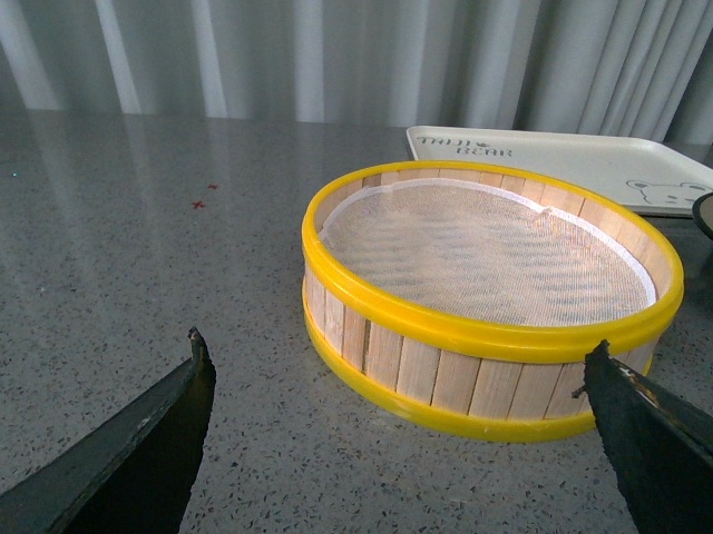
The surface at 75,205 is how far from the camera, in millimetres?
417
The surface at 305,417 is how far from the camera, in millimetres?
218
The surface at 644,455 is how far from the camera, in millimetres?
82
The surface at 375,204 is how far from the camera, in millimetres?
345
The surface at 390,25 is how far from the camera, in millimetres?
648
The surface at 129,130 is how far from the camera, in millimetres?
645
